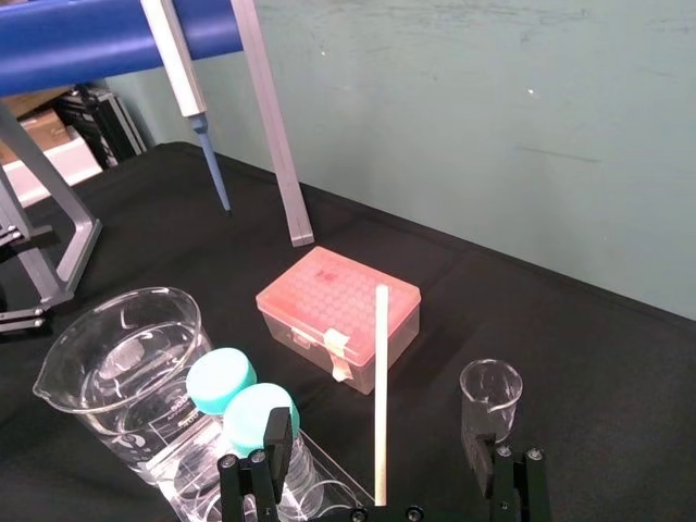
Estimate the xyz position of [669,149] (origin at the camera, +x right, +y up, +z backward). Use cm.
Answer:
(40.0, 15.0, -53.5)

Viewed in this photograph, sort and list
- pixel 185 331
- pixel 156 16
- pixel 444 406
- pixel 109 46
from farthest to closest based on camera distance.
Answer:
pixel 109 46 → pixel 156 16 → pixel 444 406 → pixel 185 331

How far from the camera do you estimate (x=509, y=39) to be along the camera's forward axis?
1.913 feet

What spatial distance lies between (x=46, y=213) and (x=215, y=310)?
0.42 metres

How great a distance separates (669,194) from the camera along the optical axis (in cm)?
56.4

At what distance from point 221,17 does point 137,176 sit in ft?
1.30

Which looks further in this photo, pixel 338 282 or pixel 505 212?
pixel 505 212

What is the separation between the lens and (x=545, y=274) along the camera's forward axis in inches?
16.33

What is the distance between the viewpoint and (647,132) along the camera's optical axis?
21.23 inches

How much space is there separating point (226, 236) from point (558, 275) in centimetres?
38.2

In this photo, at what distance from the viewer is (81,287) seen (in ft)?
1.64

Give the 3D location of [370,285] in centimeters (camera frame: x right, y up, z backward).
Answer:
(1.5, -1.5, -36.1)

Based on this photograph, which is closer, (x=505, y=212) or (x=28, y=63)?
(x=28, y=63)

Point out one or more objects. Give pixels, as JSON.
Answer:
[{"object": "small beaker", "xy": [492, 393]}, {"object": "thermometer", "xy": [381, 371]}]

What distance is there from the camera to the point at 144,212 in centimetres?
61.3

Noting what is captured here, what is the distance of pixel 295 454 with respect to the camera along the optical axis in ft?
0.71

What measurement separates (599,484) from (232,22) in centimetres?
47.7

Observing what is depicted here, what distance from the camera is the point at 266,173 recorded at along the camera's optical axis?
0.65 metres
